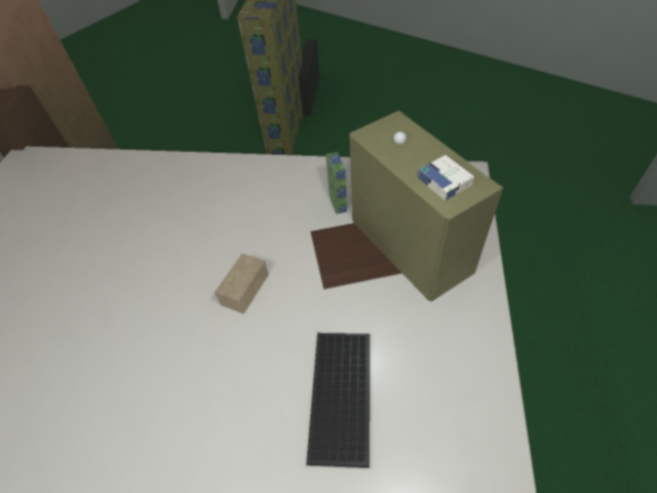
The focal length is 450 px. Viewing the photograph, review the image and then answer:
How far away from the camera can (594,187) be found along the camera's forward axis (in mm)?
2312

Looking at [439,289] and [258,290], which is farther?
[258,290]

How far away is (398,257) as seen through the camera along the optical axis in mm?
1188

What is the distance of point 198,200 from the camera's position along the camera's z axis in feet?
4.736

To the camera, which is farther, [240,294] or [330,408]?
[240,294]

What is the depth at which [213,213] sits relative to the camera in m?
1.405

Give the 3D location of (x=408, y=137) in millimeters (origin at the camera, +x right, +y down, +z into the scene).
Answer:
(192, -264, 1083)

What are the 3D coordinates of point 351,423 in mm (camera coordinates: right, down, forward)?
(50, 380, 965)

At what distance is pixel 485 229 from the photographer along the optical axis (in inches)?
41.22

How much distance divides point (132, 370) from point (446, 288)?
2.617 ft

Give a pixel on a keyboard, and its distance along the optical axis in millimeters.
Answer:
(340, 402), 996 millimeters

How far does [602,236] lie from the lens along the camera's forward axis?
210.9cm

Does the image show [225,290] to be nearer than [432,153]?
No

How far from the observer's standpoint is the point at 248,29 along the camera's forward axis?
81.05 inches

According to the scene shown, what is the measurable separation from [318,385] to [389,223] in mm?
431

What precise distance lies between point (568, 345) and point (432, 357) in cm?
102.1

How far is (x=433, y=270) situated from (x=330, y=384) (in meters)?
0.356

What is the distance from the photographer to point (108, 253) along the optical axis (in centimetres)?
132.9

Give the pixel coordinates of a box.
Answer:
[337, 182]
